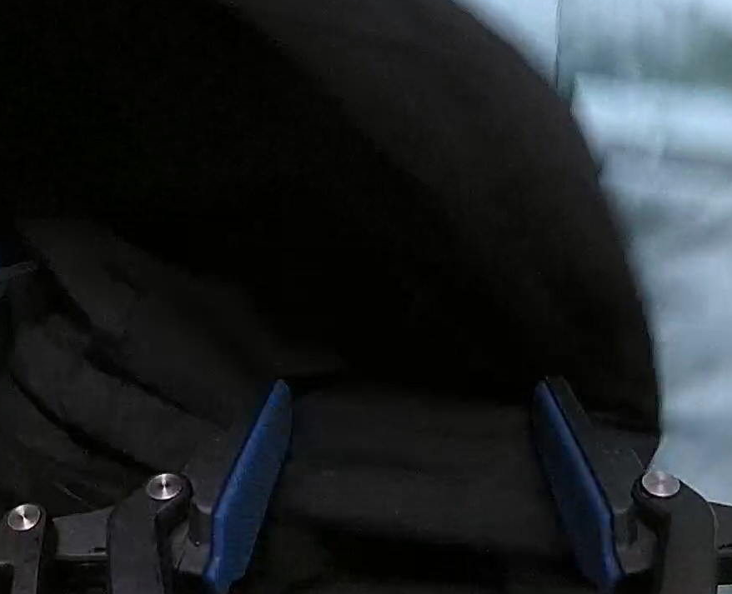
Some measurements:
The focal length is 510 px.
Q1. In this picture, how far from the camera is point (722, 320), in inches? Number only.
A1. 4.3

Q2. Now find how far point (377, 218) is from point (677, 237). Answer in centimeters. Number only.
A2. 8.1

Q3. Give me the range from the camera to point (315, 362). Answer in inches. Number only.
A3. 5.0

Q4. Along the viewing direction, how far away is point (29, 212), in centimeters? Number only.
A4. 14.8

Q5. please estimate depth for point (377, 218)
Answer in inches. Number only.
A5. 4.2

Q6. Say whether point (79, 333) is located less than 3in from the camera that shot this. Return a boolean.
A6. False

